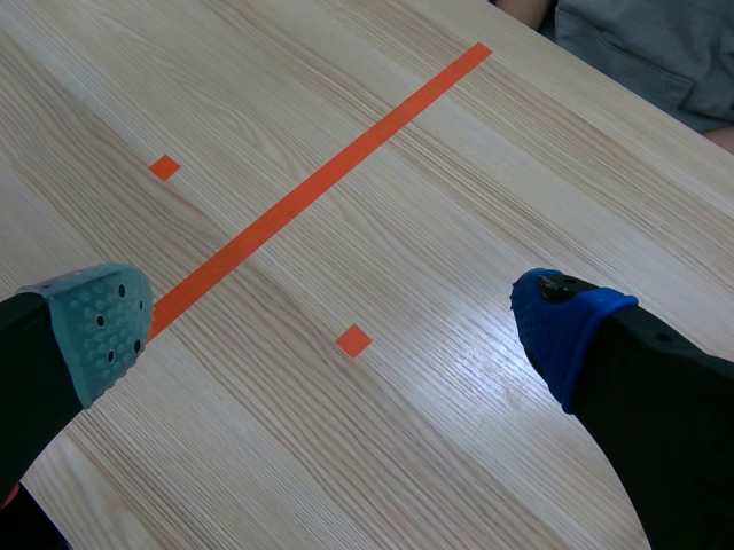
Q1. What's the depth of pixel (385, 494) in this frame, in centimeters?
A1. 29.3

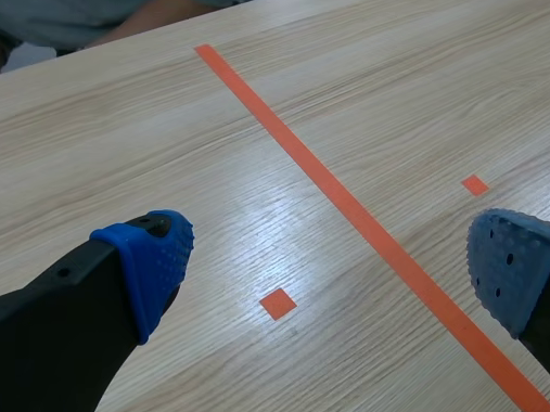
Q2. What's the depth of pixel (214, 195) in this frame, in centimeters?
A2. 36.7

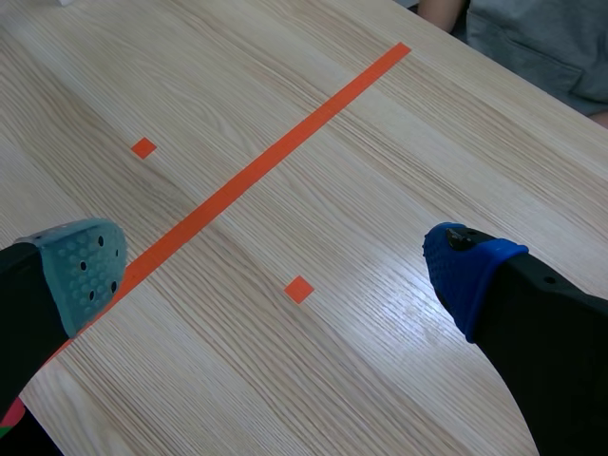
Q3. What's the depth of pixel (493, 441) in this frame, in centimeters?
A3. 29.4

